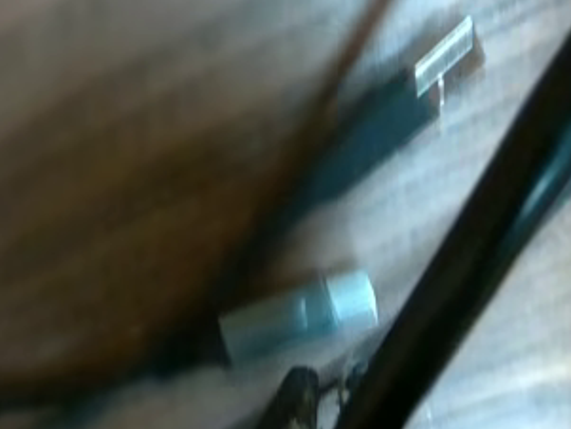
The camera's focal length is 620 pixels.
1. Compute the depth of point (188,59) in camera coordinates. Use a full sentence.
Along the camera's viewing axis, point (188,59) is 11.0 cm out.
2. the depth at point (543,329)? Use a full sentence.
The distance from the camera to point (543,329) is 12.1 cm.
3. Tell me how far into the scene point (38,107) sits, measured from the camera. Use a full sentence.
In this image, the depth of point (38,107) is roughly 11.2 cm.
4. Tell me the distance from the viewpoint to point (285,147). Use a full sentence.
The z-distance from the camera to point (285,147) is 11.4 cm.
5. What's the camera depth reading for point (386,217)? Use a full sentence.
Point (386,217) appears at a camera distance of 11.6 cm.
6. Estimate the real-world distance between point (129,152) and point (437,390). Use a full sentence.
The 3D distance between point (129,152) and point (437,390) comes to 7.5 cm.
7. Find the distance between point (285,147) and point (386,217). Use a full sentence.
The distance separating point (285,147) and point (386,217) is roughly 2.3 cm.
